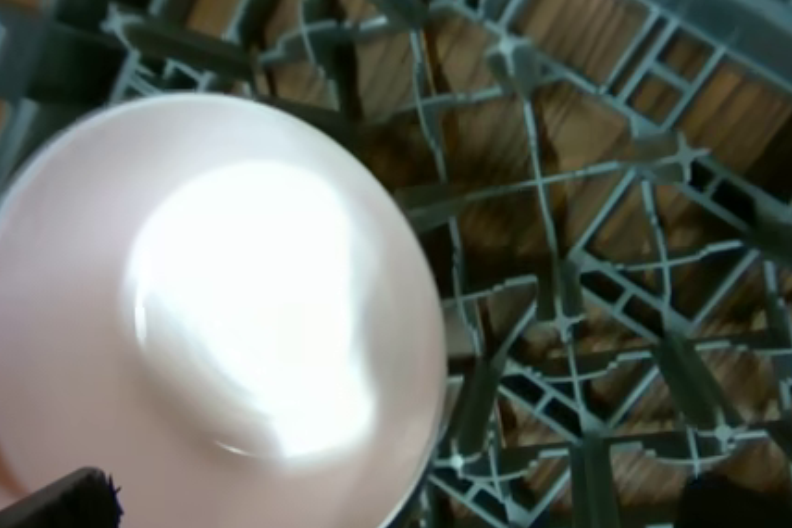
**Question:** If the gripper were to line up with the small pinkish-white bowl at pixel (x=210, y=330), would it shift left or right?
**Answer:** left

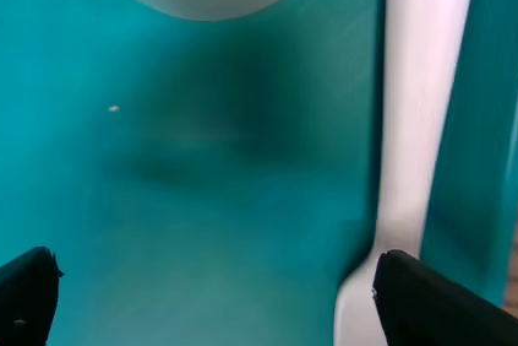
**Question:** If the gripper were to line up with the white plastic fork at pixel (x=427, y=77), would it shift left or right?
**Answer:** right

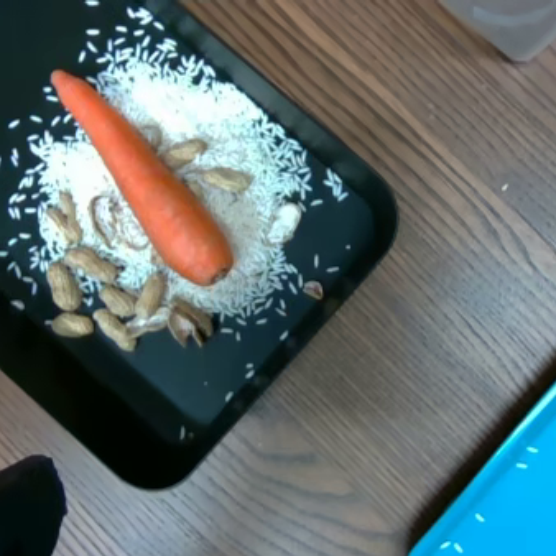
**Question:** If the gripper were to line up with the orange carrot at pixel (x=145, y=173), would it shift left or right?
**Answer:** left

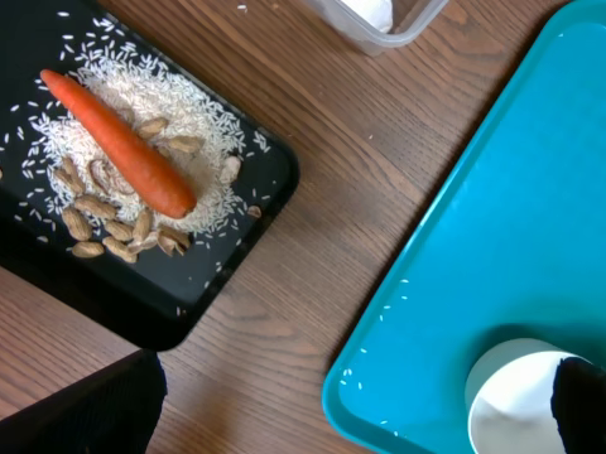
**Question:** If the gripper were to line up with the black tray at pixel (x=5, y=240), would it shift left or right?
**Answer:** left

